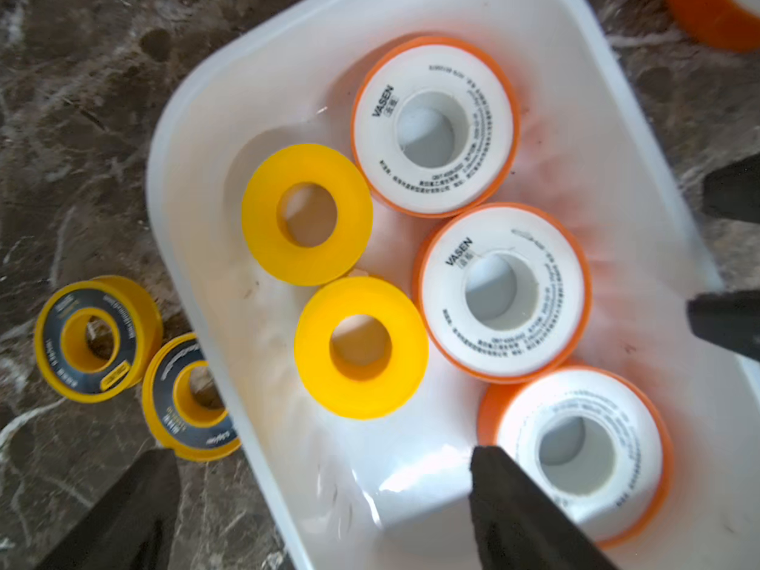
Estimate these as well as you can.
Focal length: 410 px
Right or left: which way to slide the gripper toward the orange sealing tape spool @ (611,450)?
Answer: right
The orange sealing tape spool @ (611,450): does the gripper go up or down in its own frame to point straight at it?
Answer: down
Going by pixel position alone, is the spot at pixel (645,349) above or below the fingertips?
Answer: above
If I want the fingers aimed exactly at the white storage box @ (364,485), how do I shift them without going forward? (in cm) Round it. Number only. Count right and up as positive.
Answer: 2, -11
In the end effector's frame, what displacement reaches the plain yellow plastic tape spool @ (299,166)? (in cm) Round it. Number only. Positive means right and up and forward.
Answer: -1, 3, 11
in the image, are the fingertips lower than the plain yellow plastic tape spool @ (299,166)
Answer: yes
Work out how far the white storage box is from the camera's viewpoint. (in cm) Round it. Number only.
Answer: 20
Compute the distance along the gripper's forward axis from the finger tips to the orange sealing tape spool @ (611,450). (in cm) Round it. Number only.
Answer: 5
